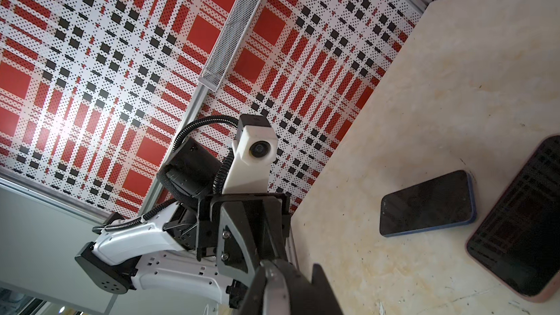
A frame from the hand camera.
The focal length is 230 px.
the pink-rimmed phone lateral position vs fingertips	24.7 cm to the right
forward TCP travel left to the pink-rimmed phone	10.0 cm
